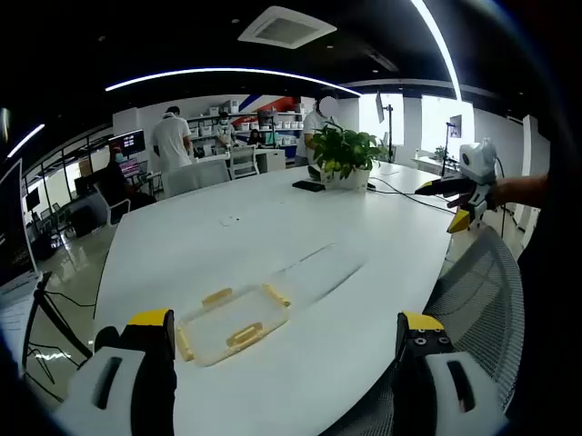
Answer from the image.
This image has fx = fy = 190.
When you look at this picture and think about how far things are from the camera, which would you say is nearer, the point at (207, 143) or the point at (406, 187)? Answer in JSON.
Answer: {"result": "point at (406, 187)"}
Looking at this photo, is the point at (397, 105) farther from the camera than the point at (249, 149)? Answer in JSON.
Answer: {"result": true}
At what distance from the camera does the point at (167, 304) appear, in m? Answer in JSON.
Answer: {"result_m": 0.31}
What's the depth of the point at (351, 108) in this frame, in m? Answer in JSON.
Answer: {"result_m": 5.44}
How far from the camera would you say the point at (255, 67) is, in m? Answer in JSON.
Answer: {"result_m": 3.31}
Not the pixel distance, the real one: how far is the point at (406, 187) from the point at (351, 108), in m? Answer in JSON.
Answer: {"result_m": 6.03}
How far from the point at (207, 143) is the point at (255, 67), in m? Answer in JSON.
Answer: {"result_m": 2.58}
